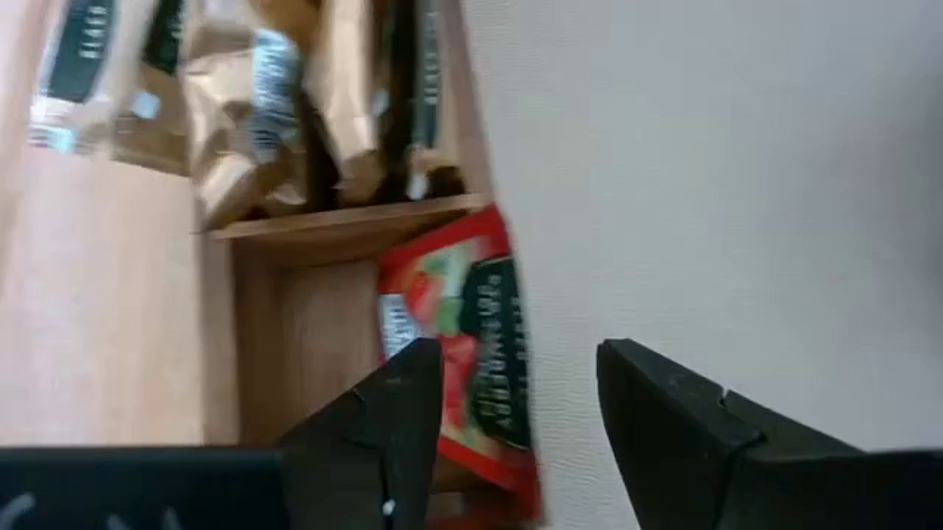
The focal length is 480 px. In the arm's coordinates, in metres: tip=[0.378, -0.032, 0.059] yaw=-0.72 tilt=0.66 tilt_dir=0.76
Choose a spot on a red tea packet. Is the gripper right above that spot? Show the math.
Red tea packet: at (460, 346)
Going straight down, the gripper lands at: (520, 348)
Offset right in the image: about -0.013 m
Offset up in the image: about 0.001 m
Image right, in the arm's axes = (cos(yaw), sin(yaw)) = (cos(-0.72), sin(-0.72)) = (0.752, -0.659)
Image up, in the arm's axes = (-sin(yaw), cos(yaw)) = (0.659, 0.752)
Move = offset right * image right + offset up * image up = -0.013 * (0.752, -0.659) + 0.001 * (0.659, 0.752) = (-0.009, 0.009) m
Target = tip + move = (0.378, -0.032) + (-0.009, 0.009) = (0.369, -0.023) m
Length of the move = sqrt((-0.009)^2 + 0.009^2) = 0.013 m
Lined up (within 0.02 m)? 0.013 < 0.02, so yes
